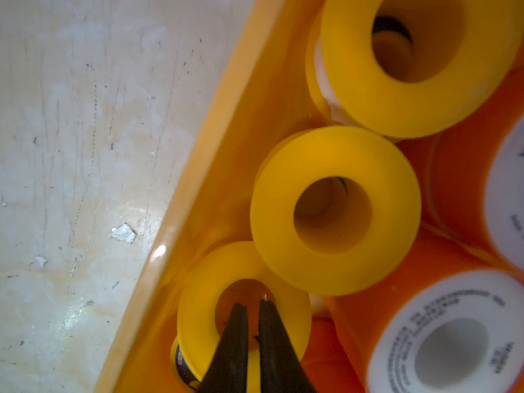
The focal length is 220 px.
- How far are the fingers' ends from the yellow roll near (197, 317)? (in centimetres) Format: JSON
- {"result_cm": 2.4}
